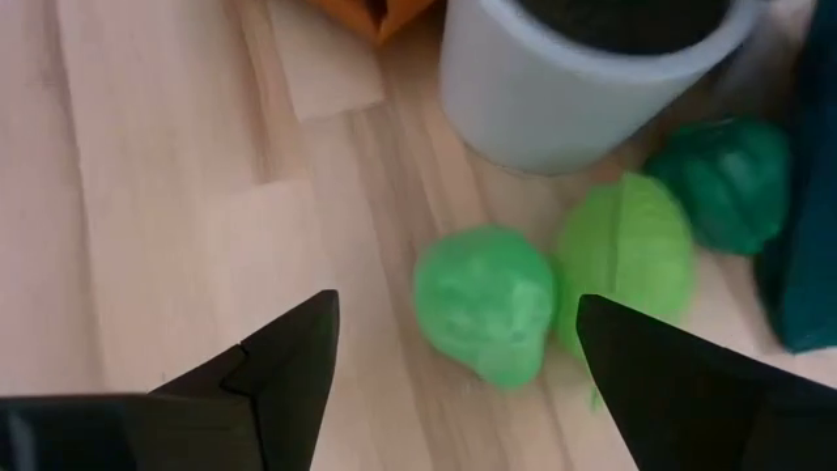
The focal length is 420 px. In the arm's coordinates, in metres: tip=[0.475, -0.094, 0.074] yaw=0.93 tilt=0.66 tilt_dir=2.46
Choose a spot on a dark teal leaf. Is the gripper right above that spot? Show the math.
Dark teal leaf: pixel (727, 183)
Spot straight below the gripper: (443, 324)
Offset right in the image ≈ 0.108 m
Offset up in the image ≈ 0.052 m
Image right, in the arm's axes = (cos(yaw), sin(yaw)) = (cos(0.93), sin(0.93)) = (0.598, 0.802)
Image up, in the arm's axes = (-sin(yaw), cos(yaw)) = (-0.802, 0.598)
Move = offset right × image right + offset up × image up = 0.108 × (0.598, 0.802) + 0.052 × (-0.802, 0.598) = (0.023, 0.118) m
Goal = tip + move = (0.475, -0.094) + (0.023, 0.118) = (0.498, 0.024) m
Distance to move = √(0.023² + 0.118²) = 0.120 m
Lined up (within 0.02 m)? 0.120 ≥ 0.02, so no
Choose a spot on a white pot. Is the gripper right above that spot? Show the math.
White pot: pixel (576, 79)
Spot straight below the gripper: (443, 324)
Offset right in the image ≈ 0.039 m
Offset up in the image ≈ 0.069 m
Image right, in the arm's axes = (cos(yaw), sin(yaw)) = (cos(0.93), sin(0.93)) = (0.598, 0.802)
Image up, in the arm's axes = (-sin(yaw), cos(yaw)) = (-0.802, 0.598)
Move = offset right × image right + offset up × image up = 0.039 × (0.598, 0.802) + 0.069 × (-0.802, 0.598) = (-0.032, 0.073) m
Goal = tip + move = (0.475, -0.094) + (-0.032, 0.073) = (0.443, -0.021) m
Distance to move = √((-0.032)² + 0.073²) = 0.080 m
Lined up (within 0.02 m)? 0.080 ≥ 0.02, so no
